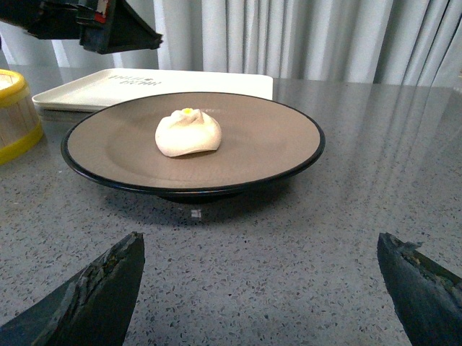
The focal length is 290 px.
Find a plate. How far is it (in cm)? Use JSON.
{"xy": [289, 138], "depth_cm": 27.4}
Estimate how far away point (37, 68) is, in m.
0.740
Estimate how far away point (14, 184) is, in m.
0.265
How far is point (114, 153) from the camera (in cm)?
24.6
